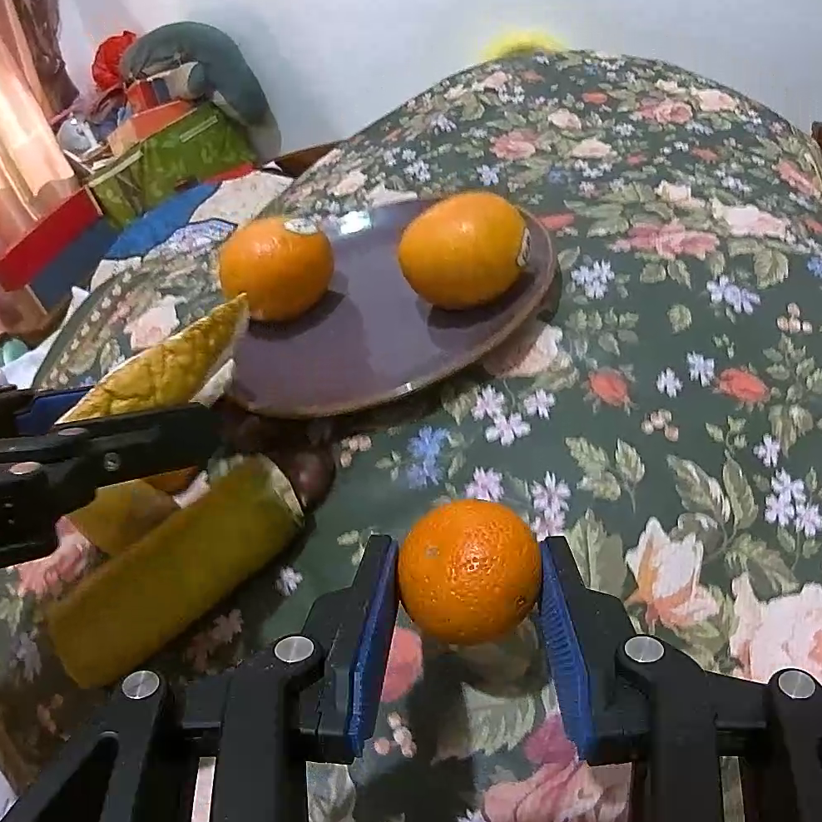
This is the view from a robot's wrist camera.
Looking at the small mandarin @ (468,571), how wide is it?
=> It's about 0.031 m across.
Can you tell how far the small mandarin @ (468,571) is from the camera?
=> 0.101 m.
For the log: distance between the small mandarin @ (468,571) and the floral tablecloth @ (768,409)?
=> Approximately 0.158 m.
